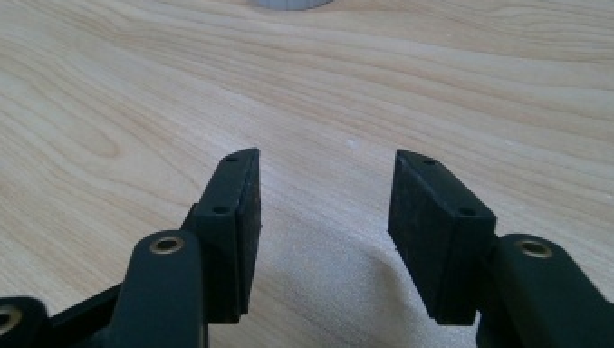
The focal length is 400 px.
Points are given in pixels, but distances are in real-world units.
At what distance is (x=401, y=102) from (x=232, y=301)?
0.107 metres

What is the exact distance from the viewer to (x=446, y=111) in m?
0.150

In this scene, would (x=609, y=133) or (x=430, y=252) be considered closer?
(x=430, y=252)

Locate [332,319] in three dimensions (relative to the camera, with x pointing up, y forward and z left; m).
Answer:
(-0.040, 0.108, -0.007)

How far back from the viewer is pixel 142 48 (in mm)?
181

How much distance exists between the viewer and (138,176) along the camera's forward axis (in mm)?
138

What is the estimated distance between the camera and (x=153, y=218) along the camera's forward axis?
0.128 metres

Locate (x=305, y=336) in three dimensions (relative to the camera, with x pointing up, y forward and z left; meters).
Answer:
(-0.043, 0.105, 0.001)

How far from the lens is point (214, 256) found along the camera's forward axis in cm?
7.2

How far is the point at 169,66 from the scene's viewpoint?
0.567 feet

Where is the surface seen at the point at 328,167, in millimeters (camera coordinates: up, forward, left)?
(2, 137, -7)

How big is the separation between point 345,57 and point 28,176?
0.436 ft

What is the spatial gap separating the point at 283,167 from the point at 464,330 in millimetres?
74

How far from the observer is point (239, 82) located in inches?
6.48

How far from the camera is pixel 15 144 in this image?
0.149 metres

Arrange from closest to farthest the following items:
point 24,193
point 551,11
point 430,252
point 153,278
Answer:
point 153,278, point 430,252, point 24,193, point 551,11

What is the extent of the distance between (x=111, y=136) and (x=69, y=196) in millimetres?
28

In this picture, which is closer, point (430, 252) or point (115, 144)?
point (430, 252)

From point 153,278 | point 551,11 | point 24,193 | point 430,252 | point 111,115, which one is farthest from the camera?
point 551,11

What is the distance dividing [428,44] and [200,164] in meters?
0.112

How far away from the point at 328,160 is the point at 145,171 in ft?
0.215

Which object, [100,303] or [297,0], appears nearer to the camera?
[100,303]

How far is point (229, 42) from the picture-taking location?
0.594ft
